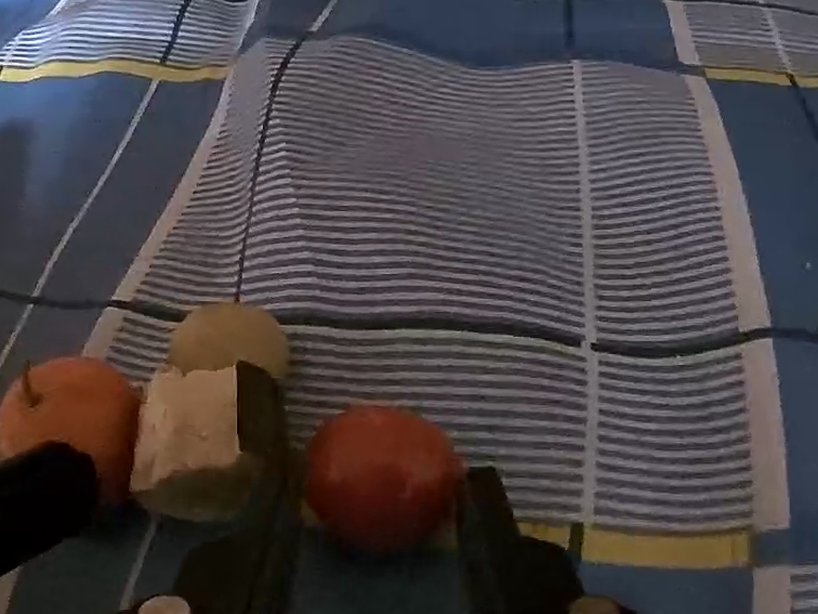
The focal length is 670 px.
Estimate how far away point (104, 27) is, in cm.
25.9
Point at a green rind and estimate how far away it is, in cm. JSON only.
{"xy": [192, 434], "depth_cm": 12.5}
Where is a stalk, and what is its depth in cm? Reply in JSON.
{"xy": [34, 386], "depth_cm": 13.4}
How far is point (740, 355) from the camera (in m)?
0.133
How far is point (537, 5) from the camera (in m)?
0.227
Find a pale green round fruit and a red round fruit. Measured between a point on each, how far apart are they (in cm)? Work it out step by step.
Pale green round fruit: at (232, 338), depth ≈ 14.3 cm
Red round fruit: at (384, 474), depth ≈ 11.6 cm
Gap in the image plane ≈ 4.0 cm
Depth gap = 14.3 - 11.6 = 2.7 cm
Distance = sqrt(gap in the image plane^2 + depth gap^2) = sqrt(4.0^2 + 2.7^2) = 4.8 cm
